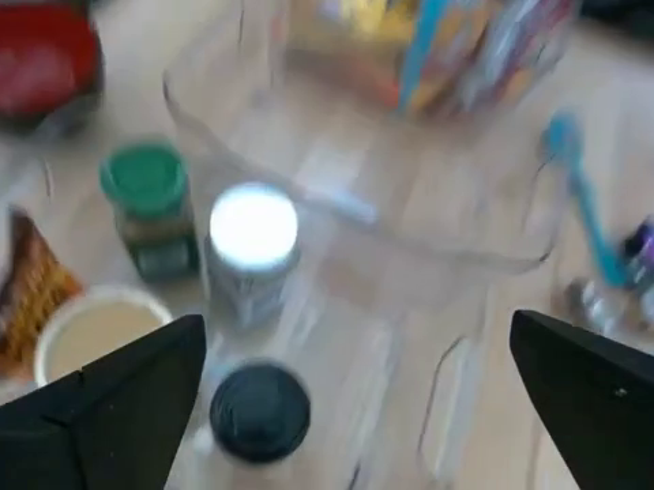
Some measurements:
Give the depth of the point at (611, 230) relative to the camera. Its depth is about 41.2 centimeters.
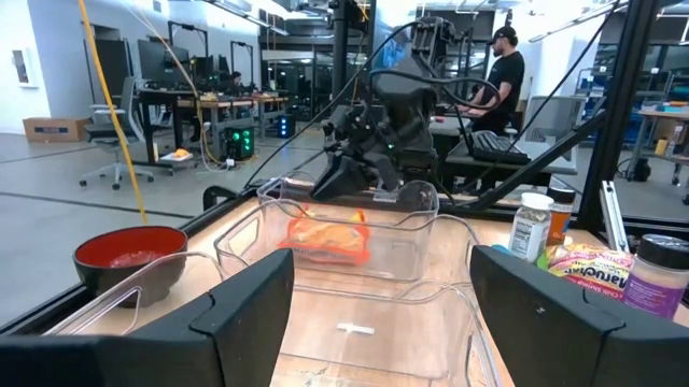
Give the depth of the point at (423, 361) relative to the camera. Its depth is about 33.9 centimeters.
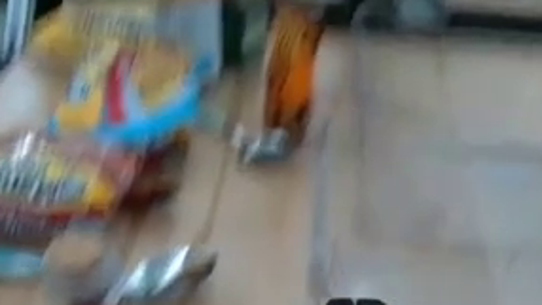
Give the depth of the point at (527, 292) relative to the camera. Its depth is about 37.2 centimeters.
